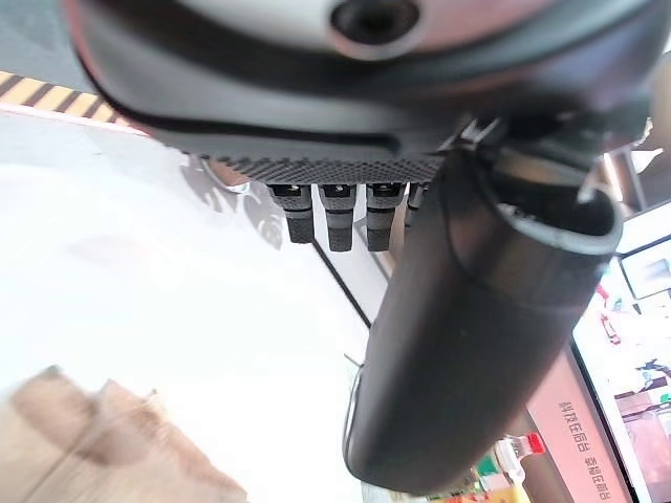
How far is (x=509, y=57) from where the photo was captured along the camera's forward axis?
0.04 meters

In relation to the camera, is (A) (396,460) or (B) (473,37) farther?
(A) (396,460)

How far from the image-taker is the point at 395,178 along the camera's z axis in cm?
8.1

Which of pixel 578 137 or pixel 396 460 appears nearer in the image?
pixel 578 137

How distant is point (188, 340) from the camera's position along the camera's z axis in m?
0.33

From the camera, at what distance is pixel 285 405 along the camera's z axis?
0.40 meters

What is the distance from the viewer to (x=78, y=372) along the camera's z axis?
238 millimetres

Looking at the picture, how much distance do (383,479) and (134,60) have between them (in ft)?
0.34

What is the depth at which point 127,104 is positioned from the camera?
0.174 ft

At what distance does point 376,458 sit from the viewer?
83mm

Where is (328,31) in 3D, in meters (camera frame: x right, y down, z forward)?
(-0.003, -0.030, 0.042)

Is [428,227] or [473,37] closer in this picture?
[473,37]

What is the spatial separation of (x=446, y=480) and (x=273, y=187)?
11.2 cm

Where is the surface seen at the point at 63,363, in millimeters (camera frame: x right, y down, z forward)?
(-212, 73, 233)

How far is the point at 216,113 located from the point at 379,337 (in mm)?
62

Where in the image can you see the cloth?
(93, 444)

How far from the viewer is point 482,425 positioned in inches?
2.84
